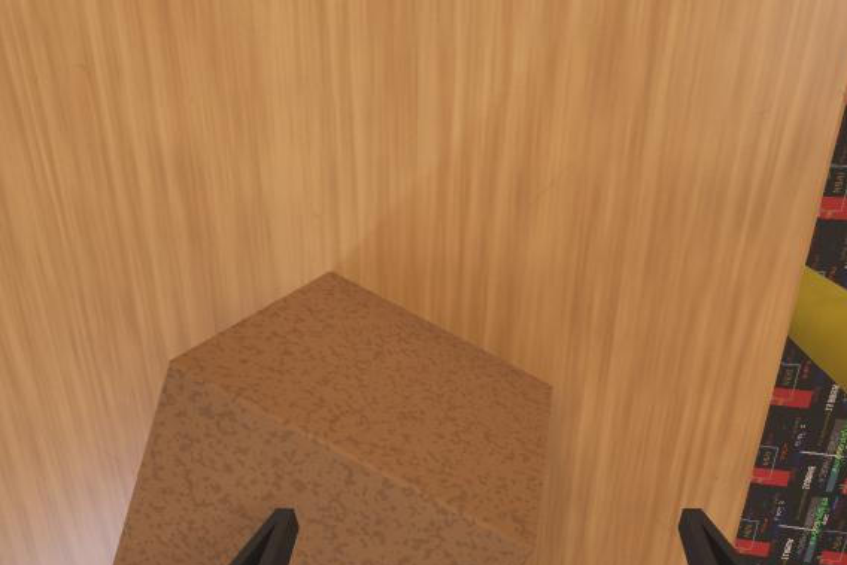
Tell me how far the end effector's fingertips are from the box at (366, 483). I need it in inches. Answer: 1.1 in
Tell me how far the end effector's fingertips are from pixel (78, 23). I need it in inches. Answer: 8.5 in
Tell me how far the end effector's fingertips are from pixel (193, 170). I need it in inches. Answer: 6.6 in
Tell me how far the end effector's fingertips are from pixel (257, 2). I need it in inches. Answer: 6.9 in
